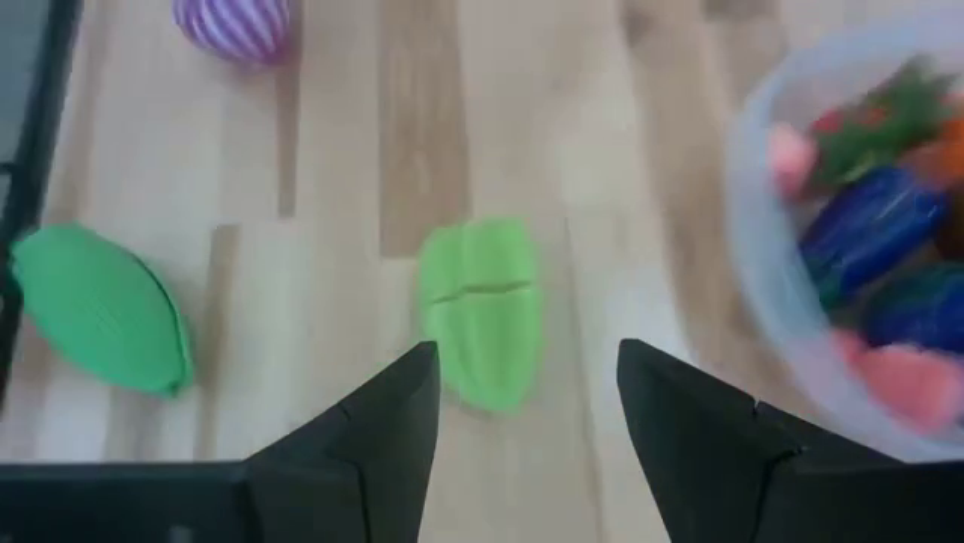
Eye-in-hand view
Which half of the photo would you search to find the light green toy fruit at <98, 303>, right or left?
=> left
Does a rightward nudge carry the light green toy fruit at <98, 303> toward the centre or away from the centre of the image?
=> toward the centre
